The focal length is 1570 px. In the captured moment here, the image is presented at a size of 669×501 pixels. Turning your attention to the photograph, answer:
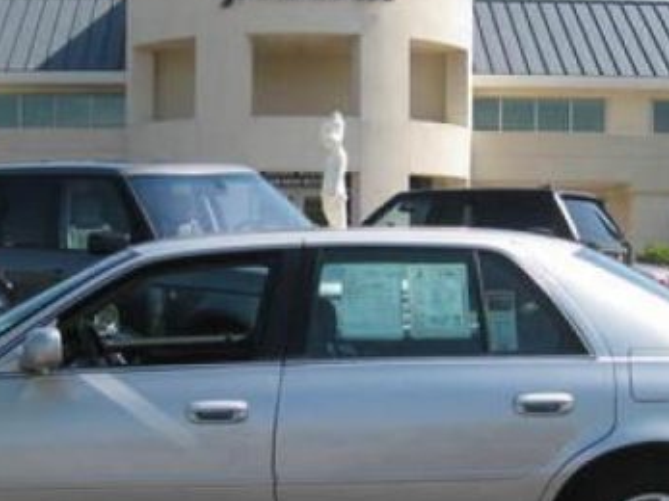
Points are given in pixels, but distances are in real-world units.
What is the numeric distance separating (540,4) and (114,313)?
46.0 metres

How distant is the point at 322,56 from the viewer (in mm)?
42624

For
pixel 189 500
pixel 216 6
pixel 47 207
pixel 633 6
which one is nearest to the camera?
pixel 189 500

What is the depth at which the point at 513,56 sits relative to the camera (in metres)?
46.7

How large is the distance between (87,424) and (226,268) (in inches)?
31.5

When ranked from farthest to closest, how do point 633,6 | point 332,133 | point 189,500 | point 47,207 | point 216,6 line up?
point 633,6 → point 216,6 → point 332,133 → point 47,207 → point 189,500

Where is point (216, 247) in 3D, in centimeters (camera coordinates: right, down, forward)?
(-45, -1, 593)

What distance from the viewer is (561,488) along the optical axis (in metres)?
5.57

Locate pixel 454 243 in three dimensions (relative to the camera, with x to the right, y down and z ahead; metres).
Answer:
(0.45, -0.02, 5.91)

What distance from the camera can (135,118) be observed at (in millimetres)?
42164

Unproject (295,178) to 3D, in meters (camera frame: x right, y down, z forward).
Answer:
(-0.97, -1.79, 39.25)

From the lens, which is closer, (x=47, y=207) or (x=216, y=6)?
(x=47, y=207)

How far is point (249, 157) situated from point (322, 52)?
455 centimetres

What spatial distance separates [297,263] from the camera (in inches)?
231

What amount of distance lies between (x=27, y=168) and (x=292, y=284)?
563 centimetres

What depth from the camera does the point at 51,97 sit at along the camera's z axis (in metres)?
45.5

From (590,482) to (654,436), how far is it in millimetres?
278

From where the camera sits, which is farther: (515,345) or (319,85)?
(319,85)

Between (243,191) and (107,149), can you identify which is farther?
(107,149)

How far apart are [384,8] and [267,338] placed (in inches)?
1377

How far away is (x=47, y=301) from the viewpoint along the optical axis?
590 cm

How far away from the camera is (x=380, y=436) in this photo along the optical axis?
553 centimetres

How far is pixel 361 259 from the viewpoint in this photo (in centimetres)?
586
